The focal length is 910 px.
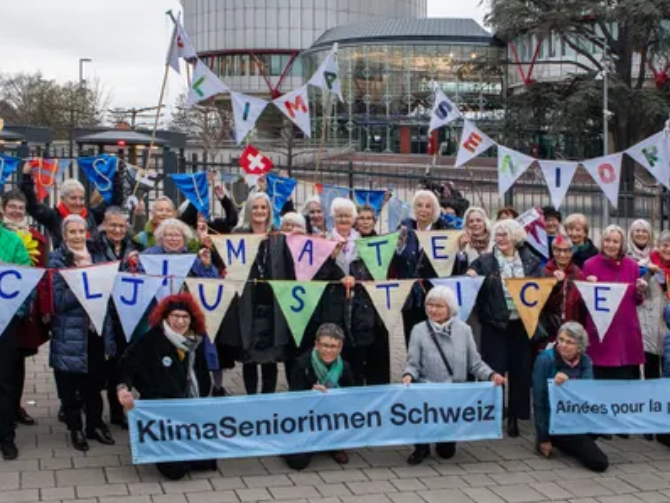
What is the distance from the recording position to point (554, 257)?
8078 millimetres

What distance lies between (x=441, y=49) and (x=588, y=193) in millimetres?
60242

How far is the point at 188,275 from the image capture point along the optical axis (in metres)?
7.40

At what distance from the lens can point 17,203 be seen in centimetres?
747

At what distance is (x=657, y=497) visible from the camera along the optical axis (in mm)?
6395

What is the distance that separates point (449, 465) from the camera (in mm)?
7020

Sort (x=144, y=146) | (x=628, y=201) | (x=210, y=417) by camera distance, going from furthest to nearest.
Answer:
1. (x=144, y=146)
2. (x=628, y=201)
3. (x=210, y=417)

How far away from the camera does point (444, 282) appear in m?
7.49

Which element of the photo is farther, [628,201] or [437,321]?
[628,201]

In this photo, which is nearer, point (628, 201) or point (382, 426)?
point (382, 426)

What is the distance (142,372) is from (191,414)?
47 centimetres

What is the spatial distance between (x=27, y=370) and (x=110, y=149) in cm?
1272

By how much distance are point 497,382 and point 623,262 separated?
1.56 metres

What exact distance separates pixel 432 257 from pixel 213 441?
2590 mm

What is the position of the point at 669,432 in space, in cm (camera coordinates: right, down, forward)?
(266, 144, 725)

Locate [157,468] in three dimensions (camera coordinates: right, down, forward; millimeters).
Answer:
(-1260, 1540, 6607)

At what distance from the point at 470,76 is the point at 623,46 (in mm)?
8674

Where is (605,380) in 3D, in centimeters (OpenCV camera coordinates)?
(212, 101, 716)

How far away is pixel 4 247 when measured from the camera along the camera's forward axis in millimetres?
6752

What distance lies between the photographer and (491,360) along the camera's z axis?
7602mm

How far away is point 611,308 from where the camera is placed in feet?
24.2

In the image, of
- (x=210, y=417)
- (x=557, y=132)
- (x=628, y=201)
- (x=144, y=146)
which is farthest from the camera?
(x=557, y=132)

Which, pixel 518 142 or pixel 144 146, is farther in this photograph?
pixel 518 142
